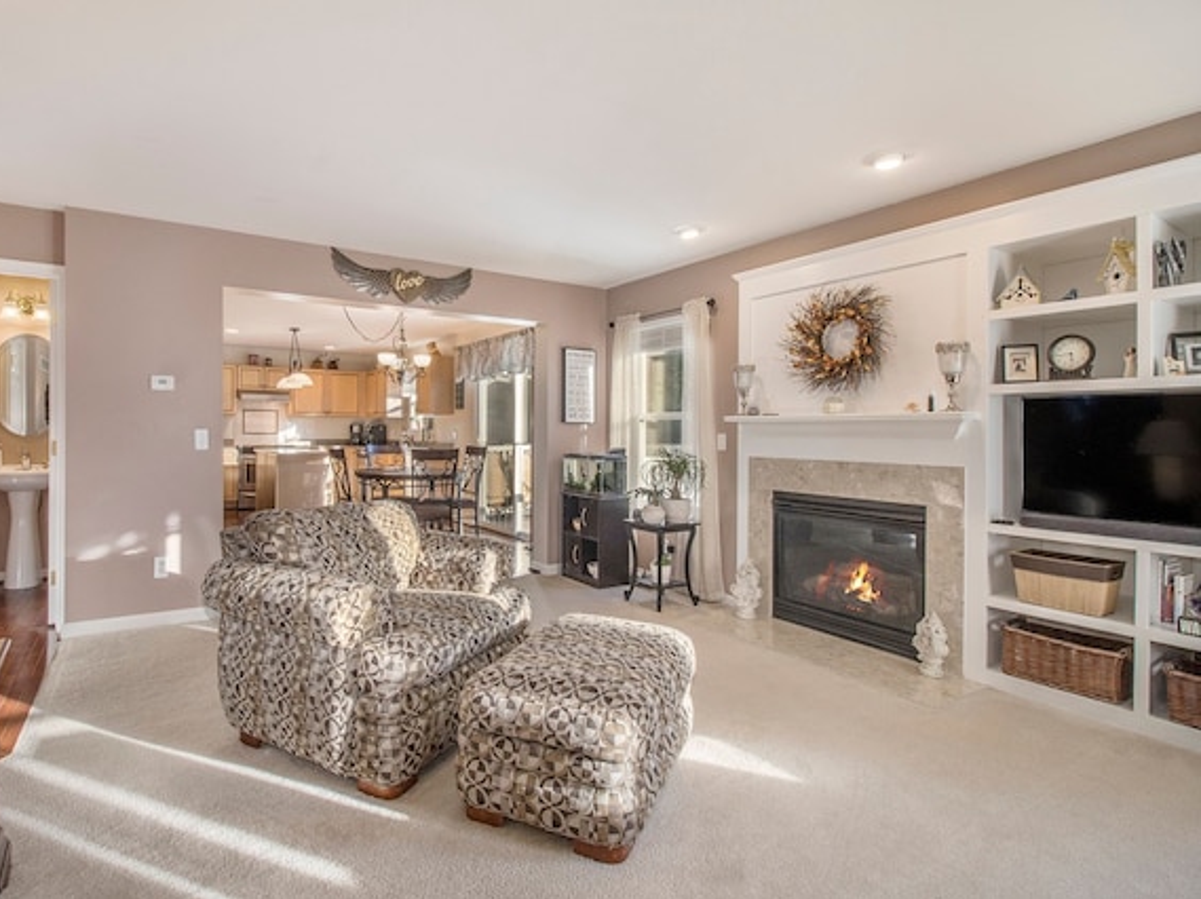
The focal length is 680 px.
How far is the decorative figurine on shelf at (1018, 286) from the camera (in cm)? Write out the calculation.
Edges: (995, 298), (1041, 298)
True span ≈ 21.5 cm
Apparent span = 1041 − 995 = 46 px
Depth = focal length × true span / apparent span = 680 × 21.5 / 46 = 317.8 cm
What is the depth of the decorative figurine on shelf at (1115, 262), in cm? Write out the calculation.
Edges: (1119, 238), (1116, 293)
True span ≈ 23.3 cm
Apparent span = √((1119 − 1116)² + (293 − 238)²) = 55 px
Depth = focal length × true span / apparent span = 680 × 23.3 / 55 = 288.1 cm
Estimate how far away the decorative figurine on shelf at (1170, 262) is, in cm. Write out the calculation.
Edges: (1171, 236), (1171, 286)
True span ≈ 20.0 cm
Apparent span = 286 − 236 = 50 px
Depth = focal length × true span / apparent span = 680 × 20.0 / 50 = 272.0 cm
